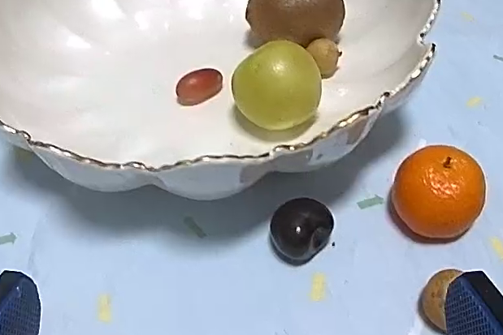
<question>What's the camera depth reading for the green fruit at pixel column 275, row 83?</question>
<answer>9.9 inches.</answer>
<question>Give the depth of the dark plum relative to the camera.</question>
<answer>8.6 inches.</answer>
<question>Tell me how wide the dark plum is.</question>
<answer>1.3 inches.</answer>
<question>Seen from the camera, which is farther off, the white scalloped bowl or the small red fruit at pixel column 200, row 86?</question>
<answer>The white scalloped bowl.</answer>
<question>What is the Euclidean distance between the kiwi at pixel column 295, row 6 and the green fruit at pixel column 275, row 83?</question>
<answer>2.9 inches.</answer>
